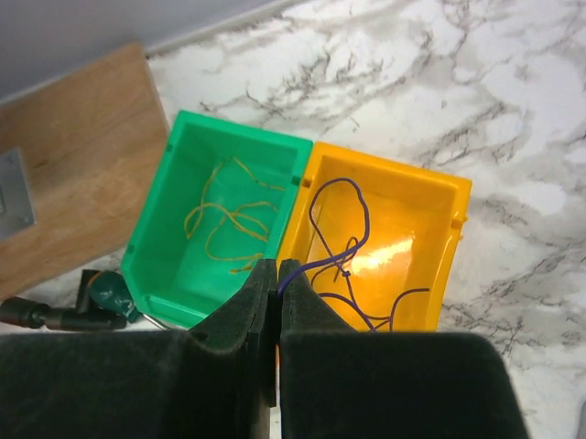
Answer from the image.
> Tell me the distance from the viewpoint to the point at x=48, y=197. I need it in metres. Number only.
0.389
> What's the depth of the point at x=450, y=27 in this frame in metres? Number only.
0.362
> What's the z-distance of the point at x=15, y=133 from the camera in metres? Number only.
0.413
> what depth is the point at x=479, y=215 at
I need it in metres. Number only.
0.324
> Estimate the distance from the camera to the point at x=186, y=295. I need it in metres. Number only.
0.340
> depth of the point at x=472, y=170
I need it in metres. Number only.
0.332
